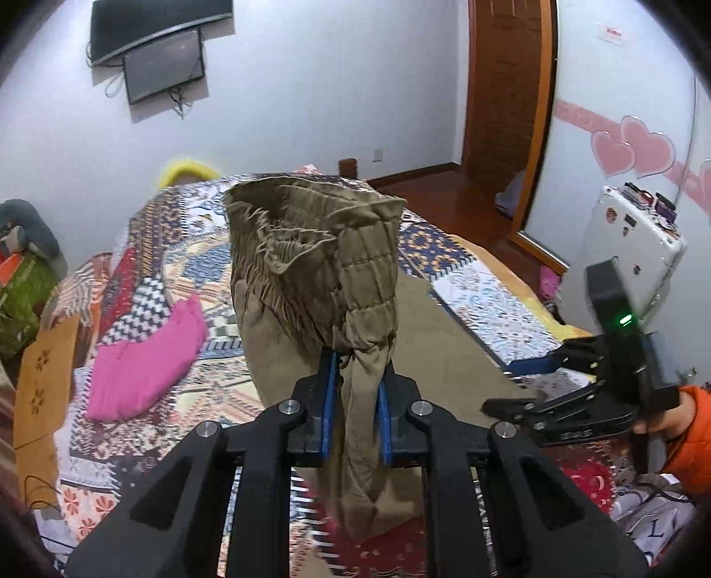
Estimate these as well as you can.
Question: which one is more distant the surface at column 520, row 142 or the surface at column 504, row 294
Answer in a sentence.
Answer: I think the surface at column 520, row 142.

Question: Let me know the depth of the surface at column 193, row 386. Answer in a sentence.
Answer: I'd say 241 mm.

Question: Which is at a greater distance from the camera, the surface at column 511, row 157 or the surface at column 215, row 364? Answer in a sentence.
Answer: The surface at column 511, row 157 sits farther back.

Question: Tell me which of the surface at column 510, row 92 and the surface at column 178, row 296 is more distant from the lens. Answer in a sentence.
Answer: The surface at column 510, row 92 is farther.

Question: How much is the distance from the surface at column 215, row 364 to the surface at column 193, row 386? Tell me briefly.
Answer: Around 38 mm, point to point.

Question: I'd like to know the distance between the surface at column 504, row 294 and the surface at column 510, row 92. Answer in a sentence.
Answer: They're about 1928 mm apart.

